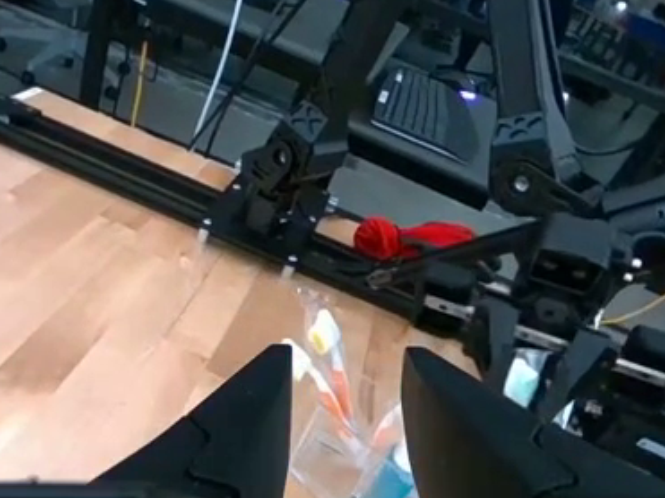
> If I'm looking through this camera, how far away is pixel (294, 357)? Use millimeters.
around 563mm
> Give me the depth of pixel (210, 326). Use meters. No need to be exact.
around 0.55m
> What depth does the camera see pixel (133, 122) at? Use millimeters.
around 2652mm
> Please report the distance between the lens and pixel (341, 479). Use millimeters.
around 465mm
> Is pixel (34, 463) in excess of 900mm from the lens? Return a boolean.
false
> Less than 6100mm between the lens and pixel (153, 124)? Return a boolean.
true
